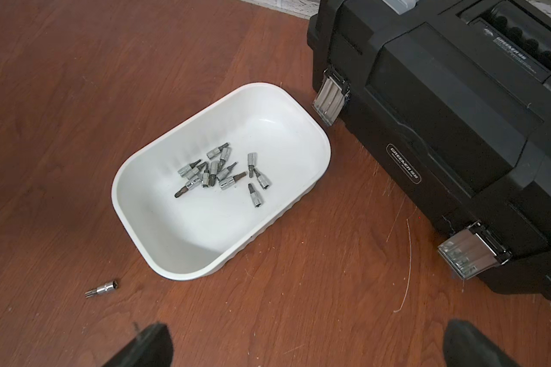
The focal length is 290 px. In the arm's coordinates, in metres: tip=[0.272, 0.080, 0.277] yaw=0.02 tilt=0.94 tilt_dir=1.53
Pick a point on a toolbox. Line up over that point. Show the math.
Toolbox: at (470, 123)
Spot straight below the gripper: (292, 336)
Error right in the picture ≈ 0.153 m
Error up in the picture ≈ 0.164 m
Picture right, in the arm's axes = (cos(yaw), sin(yaw)) = (cos(0.02), sin(0.02)) = (1.000, 0.020)
Picture up, in the arm's axes = (-sin(yaw), cos(yaw)) = (-0.020, 1.000)
Move = error right × picture right + error up × picture up = 0.153 × (1.000, 0.020) + 0.164 × (-0.020, 1.000) = (0.150, 0.167) m
Target = tip + move = (0.272, 0.080) + (0.150, 0.167) = (0.422, 0.247) m
Distance to move = √(0.150² + 0.167²) = 0.224 m
Already lined up (within 0.02 m)? 0.224 ≥ 0.02, so no
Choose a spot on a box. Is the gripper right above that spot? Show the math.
Box: at (199, 236)
Spot straight below the gripper: (292, 336)
Error right in the picture ≈ -0.123 m
Error up in the picture ≈ 0.105 m
Picture right, in the arm's axes = (cos(yaw), sin(yaw)) = (cos(0.02), sin(0.02)) = (1.000, 0.020)
Picture up, in the arm's axes = (-sin(yaw), cos(yaw)) = (-0.020, 1.000)
Move = error right × picture right + error up × picture up = -0.123 × (1.000, 0.020) + 0.105 × (-0.020, 1.000) = (-0.125, 0.103) m
Target = tip + move = (0.272, 0.080) + (-0.125, 0.103) = (0.147, 0.183) m
Distance to move = √((-0.125)² + 0.103²) = 0.162 m
Lined up (within 0.02 m)? 0.162 ≥ 0.02, so no
